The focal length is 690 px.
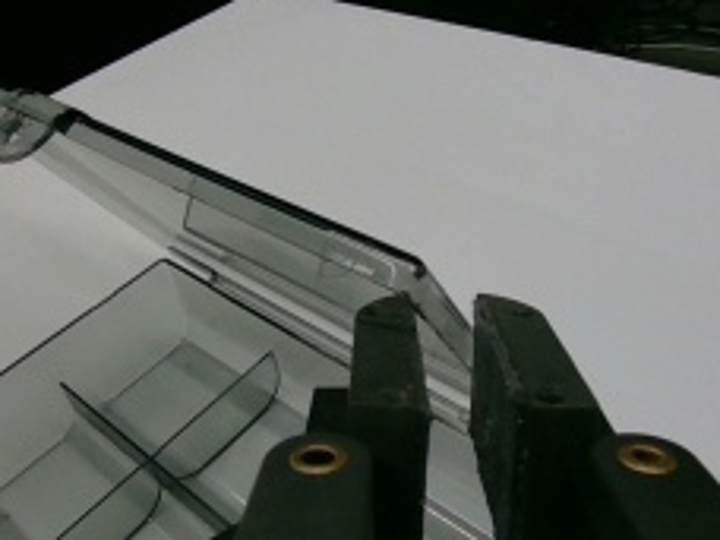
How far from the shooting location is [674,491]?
0.06 meters

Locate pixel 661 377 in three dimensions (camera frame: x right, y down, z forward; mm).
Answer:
(117, 42, 260)

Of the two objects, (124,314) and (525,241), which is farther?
(525,241)

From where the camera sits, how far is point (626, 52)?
5.877 ft

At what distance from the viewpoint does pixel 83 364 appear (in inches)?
10.73

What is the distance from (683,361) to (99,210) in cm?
32.1

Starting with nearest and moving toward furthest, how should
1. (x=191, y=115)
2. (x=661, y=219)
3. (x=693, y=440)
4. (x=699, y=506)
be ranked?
(x=699, y=506)
(x=693, y=440)
(x=661, y=219)
(x=191, y=115)

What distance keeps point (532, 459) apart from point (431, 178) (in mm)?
317

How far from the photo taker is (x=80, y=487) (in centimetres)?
26.0

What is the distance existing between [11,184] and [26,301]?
0.12 metres

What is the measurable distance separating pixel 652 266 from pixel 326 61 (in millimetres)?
300

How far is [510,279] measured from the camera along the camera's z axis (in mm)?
314

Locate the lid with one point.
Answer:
(238, 222)

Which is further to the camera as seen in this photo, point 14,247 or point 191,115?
point 191,115

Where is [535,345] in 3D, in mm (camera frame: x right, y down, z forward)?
(23, 10, 88)

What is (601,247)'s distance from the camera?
320 millimetres

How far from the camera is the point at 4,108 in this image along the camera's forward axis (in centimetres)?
20.6

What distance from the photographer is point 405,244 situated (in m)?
0.34
